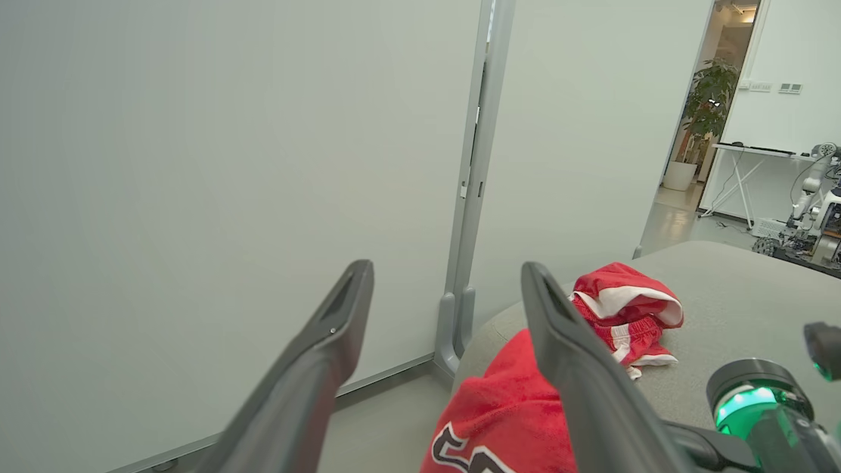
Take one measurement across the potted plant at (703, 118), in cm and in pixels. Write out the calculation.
True size ≈ 129.8 cm
Edge pixels: (682, 190), (721, 59)
Size in pixels = √((721 − 682)² + (190 − 59)²) = 137 px
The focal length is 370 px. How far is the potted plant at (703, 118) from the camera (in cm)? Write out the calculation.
Depth = focal length × true size / size in pixels = 370 × 129.8 / 137 = 350.6 cm
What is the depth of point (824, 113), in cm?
270.1
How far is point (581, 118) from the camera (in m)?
0.945
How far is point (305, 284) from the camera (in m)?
0.625
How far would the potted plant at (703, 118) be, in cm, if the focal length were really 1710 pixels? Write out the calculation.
Depth = focal length × true size / size in pixels = 1710 × 129.8 / 137 = 1620.1 cm
